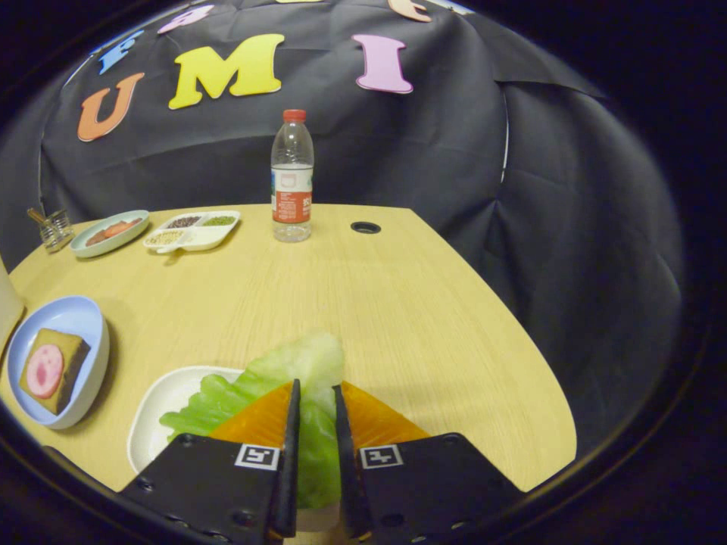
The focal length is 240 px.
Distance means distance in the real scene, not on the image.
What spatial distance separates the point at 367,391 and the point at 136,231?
0.507 m

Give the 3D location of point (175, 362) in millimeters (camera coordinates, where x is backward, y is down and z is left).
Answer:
(-147, 89, 156)

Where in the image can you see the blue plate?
[87, 318]

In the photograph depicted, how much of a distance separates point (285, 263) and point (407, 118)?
0.633 m

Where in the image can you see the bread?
[53, 371]

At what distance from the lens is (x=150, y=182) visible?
0.484 meters

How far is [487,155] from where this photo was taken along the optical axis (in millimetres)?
635

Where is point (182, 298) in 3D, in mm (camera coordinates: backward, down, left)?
(-219, 34, 203)

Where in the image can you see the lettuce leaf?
[287,378]

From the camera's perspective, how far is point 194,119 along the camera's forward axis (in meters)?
0.433

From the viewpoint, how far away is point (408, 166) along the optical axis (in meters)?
0.679

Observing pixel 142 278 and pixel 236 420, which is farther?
pixel 142 278

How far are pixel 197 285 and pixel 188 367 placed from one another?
142mm

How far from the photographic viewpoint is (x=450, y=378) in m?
0.183

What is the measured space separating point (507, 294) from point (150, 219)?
1.050 meters

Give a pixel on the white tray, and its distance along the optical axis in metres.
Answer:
(153,413), 0.093 metres

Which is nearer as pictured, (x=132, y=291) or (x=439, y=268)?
(x=132, y=291)

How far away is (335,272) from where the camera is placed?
0.311m

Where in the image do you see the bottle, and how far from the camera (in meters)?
(293, 178), 0.313 meters

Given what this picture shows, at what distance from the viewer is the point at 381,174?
684 millimetres

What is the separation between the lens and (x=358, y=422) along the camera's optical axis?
9.0cm
